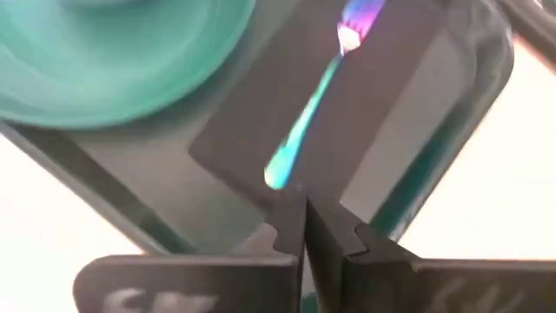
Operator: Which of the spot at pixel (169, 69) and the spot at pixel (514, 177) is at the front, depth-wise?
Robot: The spot at pixel (169, 69)
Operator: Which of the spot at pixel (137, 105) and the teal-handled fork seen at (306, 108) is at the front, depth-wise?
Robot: The spot at pixel (137, 105)
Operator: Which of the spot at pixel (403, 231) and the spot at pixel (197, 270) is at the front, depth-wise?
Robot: The spot at pixel (197, 270)
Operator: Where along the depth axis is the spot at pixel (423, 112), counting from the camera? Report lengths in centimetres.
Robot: 24.8 cm
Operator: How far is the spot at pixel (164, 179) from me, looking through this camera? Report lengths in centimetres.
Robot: 21.8 cm
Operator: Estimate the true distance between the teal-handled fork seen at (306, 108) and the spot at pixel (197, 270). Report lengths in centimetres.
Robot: 21.3 cm
